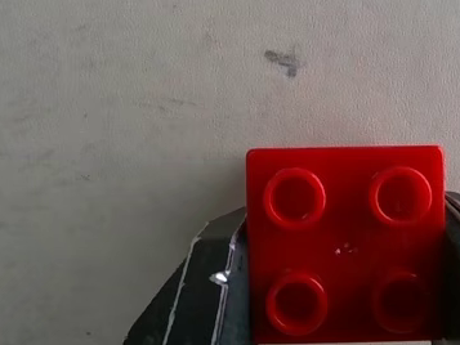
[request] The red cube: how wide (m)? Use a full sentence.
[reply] The real-world width of the red cube is close to 0.031 metres.
